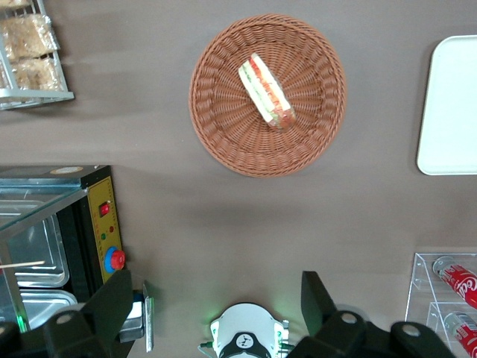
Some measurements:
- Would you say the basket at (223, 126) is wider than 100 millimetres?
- yes
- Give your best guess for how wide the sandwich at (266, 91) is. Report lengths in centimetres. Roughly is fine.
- The sandwich at (266, 91) is approximately 5 centimetres in width.
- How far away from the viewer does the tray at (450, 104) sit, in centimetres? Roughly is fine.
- The tray at (450, 104) sits 57 centimetres from the camera.
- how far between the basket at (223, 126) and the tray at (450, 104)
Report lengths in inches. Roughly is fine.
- As the crow flies, the basket at (223, 126) to the tray at (450, 104) is 18 inches.
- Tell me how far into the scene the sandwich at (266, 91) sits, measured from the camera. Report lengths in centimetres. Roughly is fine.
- In camera coordinates, the sandwich at (266, 91) has a depth of 49 centimetres.
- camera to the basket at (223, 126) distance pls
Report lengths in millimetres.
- The basket at (223, 126) is at a depth of 597 millimetres.
